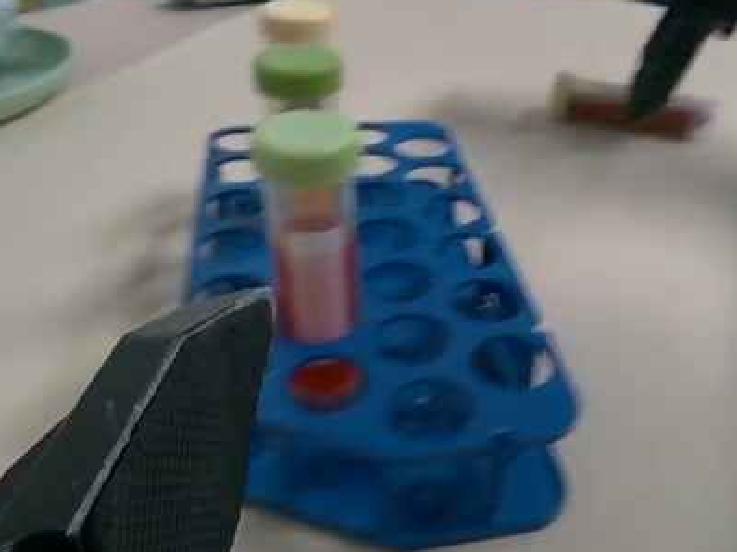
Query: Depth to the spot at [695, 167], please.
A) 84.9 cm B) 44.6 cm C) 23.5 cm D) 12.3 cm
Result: B)
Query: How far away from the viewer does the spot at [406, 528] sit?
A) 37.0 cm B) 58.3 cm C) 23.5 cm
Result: C)
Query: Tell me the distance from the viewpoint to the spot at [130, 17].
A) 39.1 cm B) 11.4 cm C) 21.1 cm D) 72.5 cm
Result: D)
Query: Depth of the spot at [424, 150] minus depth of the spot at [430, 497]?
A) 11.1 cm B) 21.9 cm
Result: B)
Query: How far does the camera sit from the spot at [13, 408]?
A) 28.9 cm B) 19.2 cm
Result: A)
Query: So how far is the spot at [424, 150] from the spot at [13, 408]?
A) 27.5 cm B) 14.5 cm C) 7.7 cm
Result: A)
